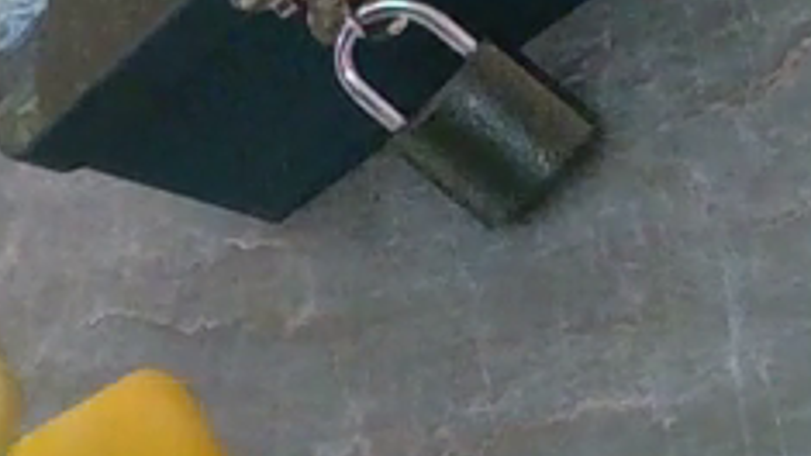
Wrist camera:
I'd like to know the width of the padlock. 2.8 cm.
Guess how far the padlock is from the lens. 26.1 cm.
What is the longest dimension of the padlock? 5.2 cm.
